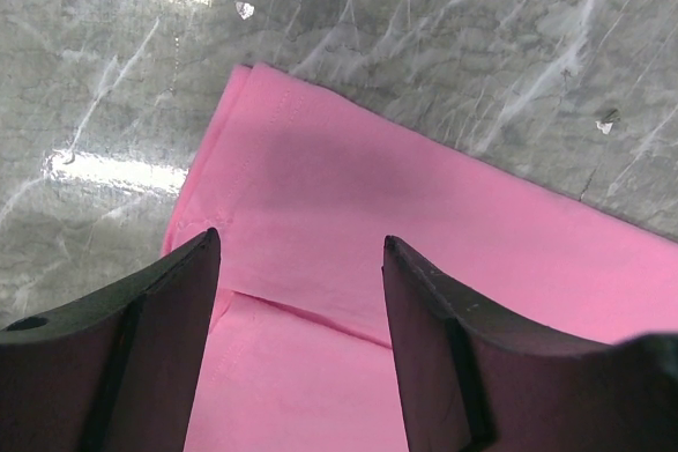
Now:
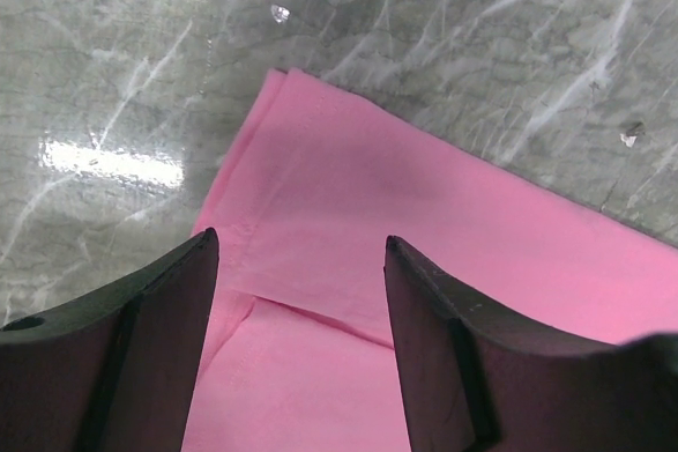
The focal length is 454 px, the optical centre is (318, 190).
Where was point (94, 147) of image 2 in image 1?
[68, 146]
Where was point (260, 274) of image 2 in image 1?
[238, 269]
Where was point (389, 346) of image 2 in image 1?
[373, 340]
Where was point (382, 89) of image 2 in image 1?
[351, 82]
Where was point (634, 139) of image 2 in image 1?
[610, 126]
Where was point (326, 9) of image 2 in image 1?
[290, 4]
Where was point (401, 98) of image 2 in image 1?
[370, 91]
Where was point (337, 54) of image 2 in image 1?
[304, 49]
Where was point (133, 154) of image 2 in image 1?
[107, 152]
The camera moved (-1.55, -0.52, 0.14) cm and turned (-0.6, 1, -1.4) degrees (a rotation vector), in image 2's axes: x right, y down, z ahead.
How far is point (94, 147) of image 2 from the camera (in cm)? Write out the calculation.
Match in image 1: (68, 146)
Lens distortion: small
With the camera's turn undone = (68, 146) rotated by (0.6, -1, 1.4) degrees = (59, 134)
Parallax in x = 59 - 94 = -35 px
Pixels from centre = 59 - 318 = -259 px
Depth = (focal length * move right - pixels from centre * move ahead) / parallax = (454 * (-1.55) - (-259) * 0.14) / (-35) = (-703.7 - (-36.26)) / (-35) = -667.44 / (-35) = 19.1 cm
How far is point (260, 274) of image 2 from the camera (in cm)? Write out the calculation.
Match in image 1: (238, 269)
Lens distortion: small
With the camera's turn undone = (238, 269) rotated by (0.6, -1, 1.4) degrees = (228, 262)
Parallax in x = 228 - 260 = -32 px
Pixels from centre = 228 - 318 = -90 px
Depth = (focal length * move right - pixels from centre * move ahead) / parallax = (454 * (-1.55) - (-90) * 0.14) / (-32) = (-703.7 - (-12.6)) / (-32) = -691.1 / (-32) = 21.6 cm
